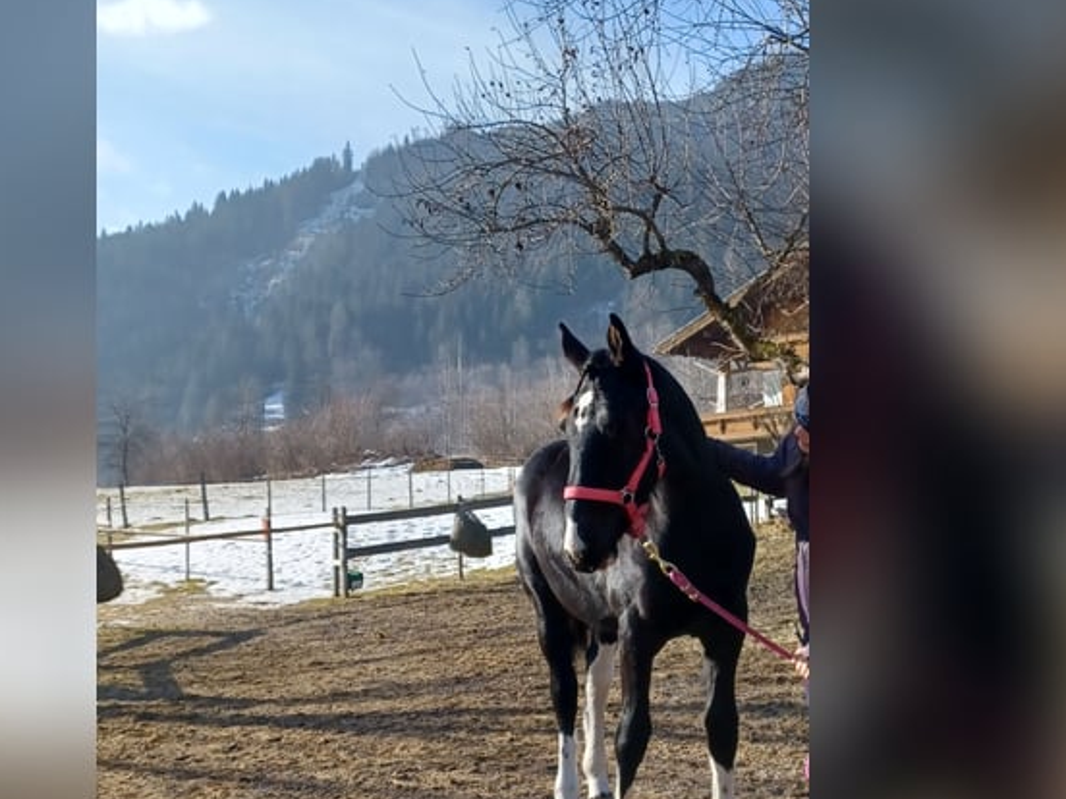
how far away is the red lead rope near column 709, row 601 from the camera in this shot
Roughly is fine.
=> Around 385cm
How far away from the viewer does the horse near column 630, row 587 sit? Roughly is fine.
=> Around 406cm
